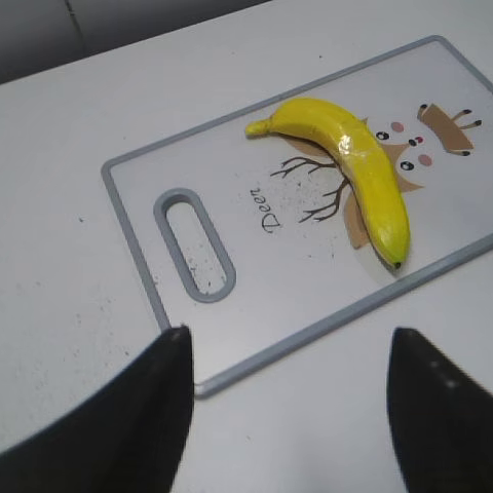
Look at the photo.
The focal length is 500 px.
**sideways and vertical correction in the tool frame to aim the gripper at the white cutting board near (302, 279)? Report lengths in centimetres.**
1.2cm right and 9.9cm down.

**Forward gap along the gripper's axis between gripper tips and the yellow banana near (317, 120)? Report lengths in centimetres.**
Approx. 33.4cm.

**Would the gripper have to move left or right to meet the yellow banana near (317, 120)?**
Right.

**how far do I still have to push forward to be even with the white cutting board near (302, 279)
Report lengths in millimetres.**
Approx. 249mm.

